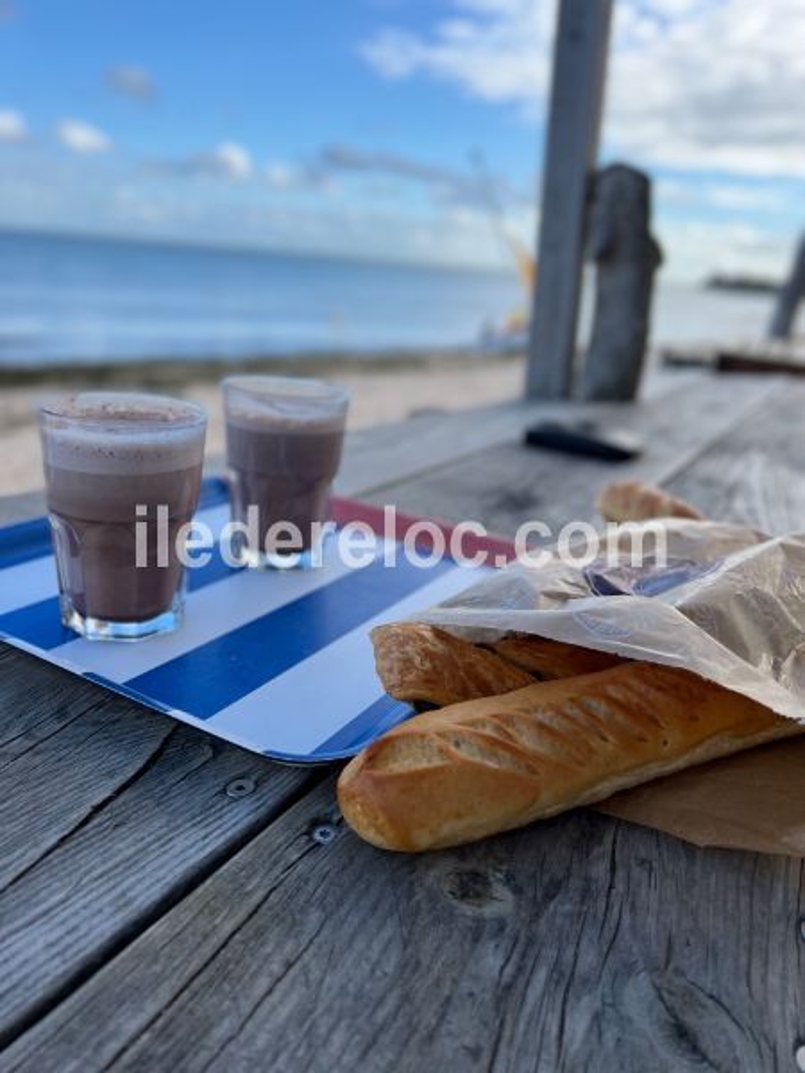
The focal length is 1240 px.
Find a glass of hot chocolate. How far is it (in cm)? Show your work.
Pixel: (120, 506)
Endpoints: (120, 639), (122, 392)
Apparent size = sqrt((122 - 120)^2 + (639 - 392)^2) = 247 px
Real size: about 13.0 cm
Depth = focal length * real size / apparent size = 1240 * 13.0 / 247 = 65.3 cm
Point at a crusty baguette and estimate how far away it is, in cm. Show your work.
Pixel: (542, 751)
Endpoints: (342, 802), (796, 723)
Apparent size = sqrt((796 - 342)^2 + (802 - 723)^2) = 461 px
Real size: about 19.4 cm
Depth = focal length * real size / apparent size = 1240 * 19.4 / 461 = 52.2 cm
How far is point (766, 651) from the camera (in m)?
0.584
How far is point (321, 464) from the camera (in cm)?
79.9
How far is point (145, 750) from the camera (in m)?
0.564
